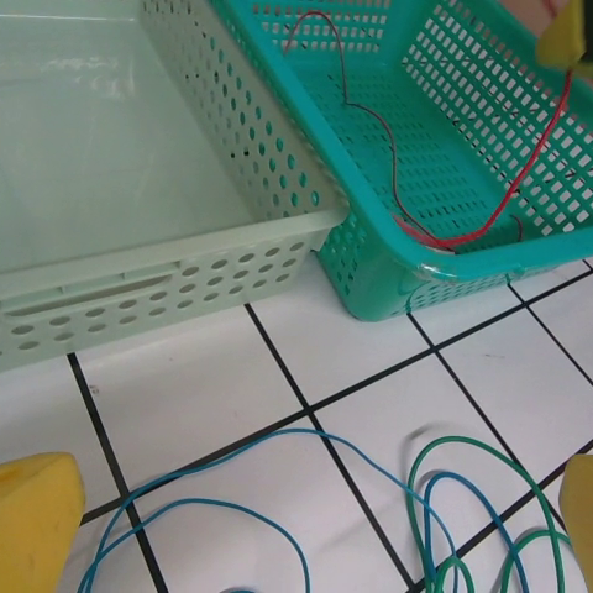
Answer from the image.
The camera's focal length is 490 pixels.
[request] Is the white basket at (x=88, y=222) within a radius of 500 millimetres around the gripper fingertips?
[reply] Yes
